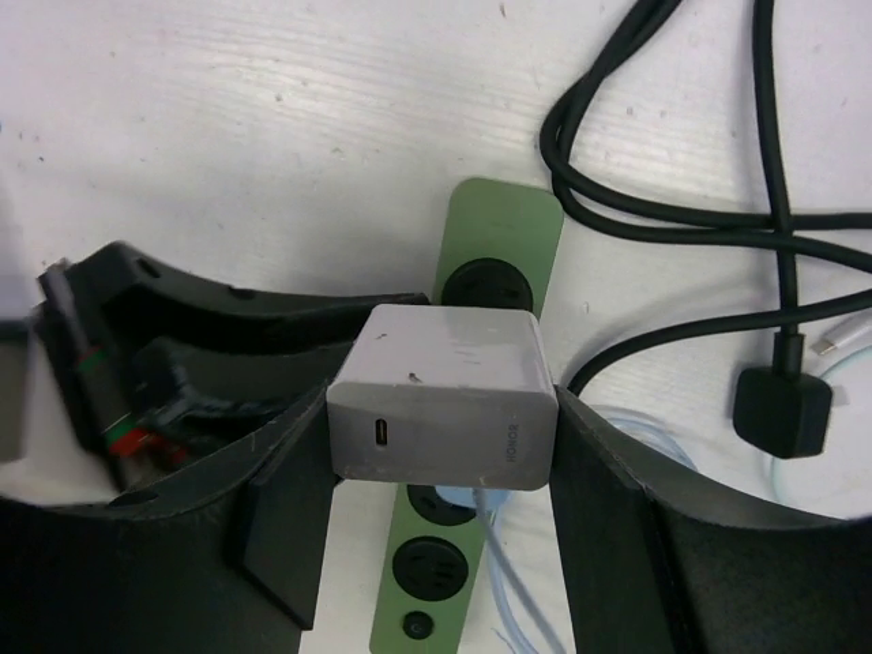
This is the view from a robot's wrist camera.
Operator: So in this shot, is the white charger plug located at 443,401 right or left of the black plug located at 782,405?
Robot: left
Operator: Can you tell whether the black plug located at 782,405 is farther from the camera or closer to it than the white charger plug located at 443,401?
Robot: farther
Operator: Does the white charger plug located at 443,401 stay within the width that fits between gripper fingers opened to 3 centimetres?
Robot: no
